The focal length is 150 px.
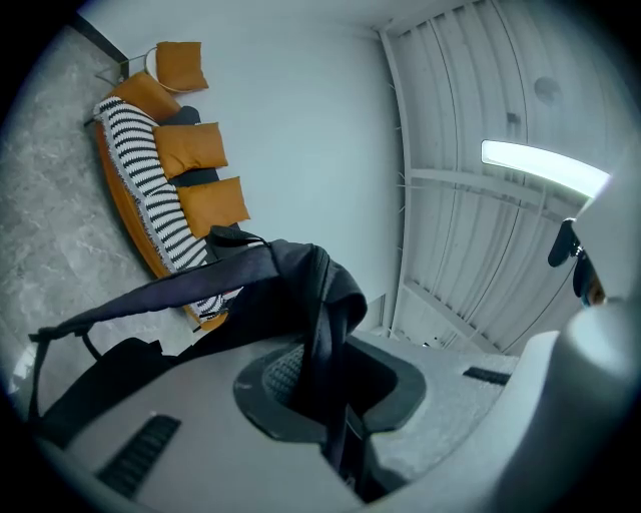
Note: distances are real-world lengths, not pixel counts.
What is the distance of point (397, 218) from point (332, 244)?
3.551 feet

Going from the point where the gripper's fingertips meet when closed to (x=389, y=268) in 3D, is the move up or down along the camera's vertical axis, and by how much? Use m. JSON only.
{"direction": "down", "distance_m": 0.166}

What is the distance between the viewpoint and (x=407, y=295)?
100.80 inches

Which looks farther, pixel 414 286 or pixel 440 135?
pixel 414 286

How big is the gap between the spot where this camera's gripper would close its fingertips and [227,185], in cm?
135.2

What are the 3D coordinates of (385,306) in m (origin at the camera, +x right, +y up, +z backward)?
(1.371, -1.070, -2.936)

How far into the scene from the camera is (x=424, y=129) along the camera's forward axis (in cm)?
125.6

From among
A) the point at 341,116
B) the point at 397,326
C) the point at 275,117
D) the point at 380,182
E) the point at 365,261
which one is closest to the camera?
the point at 275,117

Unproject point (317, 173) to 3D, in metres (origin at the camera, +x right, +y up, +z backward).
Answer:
(-0.016, 0.825, -1.426)

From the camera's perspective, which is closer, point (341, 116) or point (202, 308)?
point (202, 308)

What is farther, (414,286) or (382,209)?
(414,286)

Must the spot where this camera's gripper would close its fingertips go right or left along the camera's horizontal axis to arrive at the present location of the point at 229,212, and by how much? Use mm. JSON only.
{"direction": "left", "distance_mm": 730}

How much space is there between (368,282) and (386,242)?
2.252ft

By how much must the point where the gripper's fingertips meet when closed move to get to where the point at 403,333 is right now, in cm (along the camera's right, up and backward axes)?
(192.1, -175.3, -290.2)

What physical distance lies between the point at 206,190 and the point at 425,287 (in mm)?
3086

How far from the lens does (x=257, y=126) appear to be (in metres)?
1.034

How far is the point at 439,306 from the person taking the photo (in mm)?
1961

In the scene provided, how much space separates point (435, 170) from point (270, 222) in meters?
1.878

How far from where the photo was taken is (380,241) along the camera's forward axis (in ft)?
6.886

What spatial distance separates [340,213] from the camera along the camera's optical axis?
66.92 inches

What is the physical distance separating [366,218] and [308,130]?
1.196 metres

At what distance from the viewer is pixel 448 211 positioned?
147.0cm

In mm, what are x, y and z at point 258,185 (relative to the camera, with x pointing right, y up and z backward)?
(-561, 642, -1277)

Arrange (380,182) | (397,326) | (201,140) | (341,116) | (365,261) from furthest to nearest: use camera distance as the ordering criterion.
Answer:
1. (397,326)
2. (365,261)
3. (380,182)
4. (341,116)
5. (201,140)

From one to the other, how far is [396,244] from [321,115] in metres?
2.015

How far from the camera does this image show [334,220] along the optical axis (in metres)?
1.707

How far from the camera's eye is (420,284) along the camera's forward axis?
229.3cm
